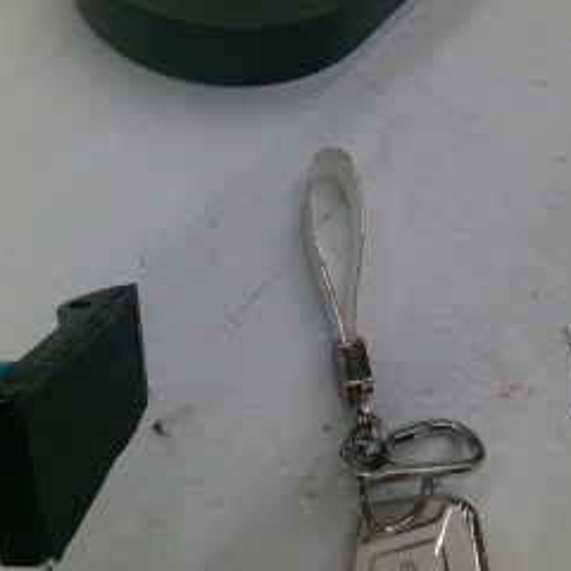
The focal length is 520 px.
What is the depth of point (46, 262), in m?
0.179
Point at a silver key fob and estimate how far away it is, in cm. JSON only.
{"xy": [429, 541], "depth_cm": 13.3}
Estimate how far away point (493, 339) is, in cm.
18.4
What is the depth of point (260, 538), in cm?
15.0
